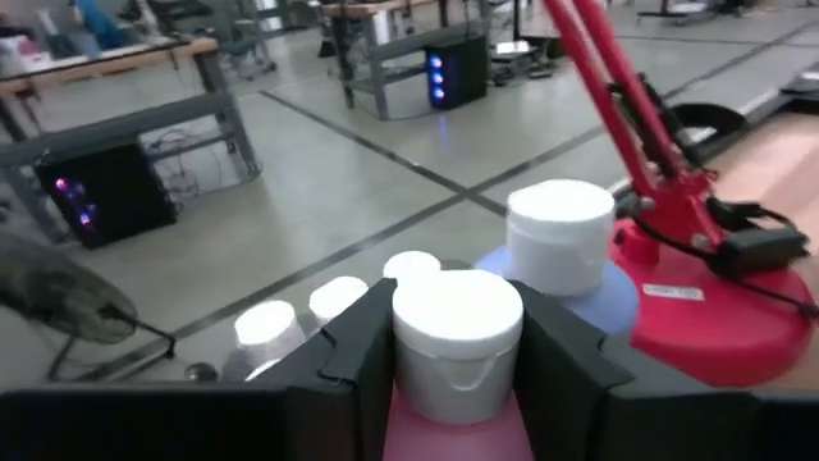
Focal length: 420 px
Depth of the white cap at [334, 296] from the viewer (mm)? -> 189 millimetres
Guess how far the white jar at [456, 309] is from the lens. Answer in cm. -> 8.3 centimetres
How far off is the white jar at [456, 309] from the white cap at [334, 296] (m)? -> 0.115 metres
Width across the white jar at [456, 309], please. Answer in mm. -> 24 millimetres
